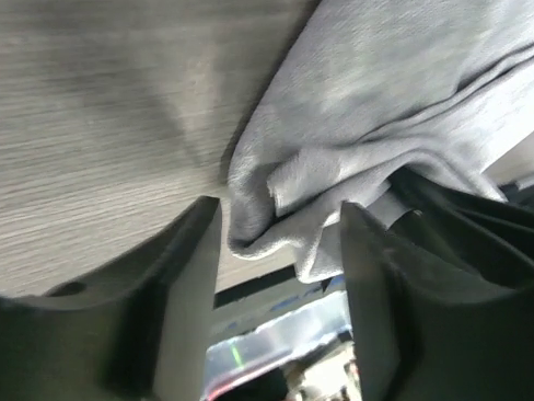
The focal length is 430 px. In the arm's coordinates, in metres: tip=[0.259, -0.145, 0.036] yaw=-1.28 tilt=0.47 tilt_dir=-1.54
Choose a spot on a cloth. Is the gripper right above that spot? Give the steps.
Cloth: at (415, 60)
Where the gripper would land: (258, 165)
Offset right in the picture ~ 0.062 m
Offset up in the picture ~ 0.026 m
Picture right, in the arm's axes = (cos(yaw), sin(yaw)) = (cos(-1.28), sin(-1.28)) = (0.287, -0.958)
Picture up, in the arm's axes = (-sin(yaw), cos(yaw)) = (0.958, 0.287)
Move = offset right * picture right + offset up * picture up = 0.062 * (0.287, -0.958) + 0.026 * (0.958, 0.287) = (0.043, -0.052) m
New position = tip + move = (0.259, -0.145) + (0.043, -0.052) = (0.302, -0.197) m
Length of the move = sqrt(0.043**2 + (-0.052)**2) = 0.067 m
Lined up (within 0.02 m)? 0.067 >= 0.02, so no
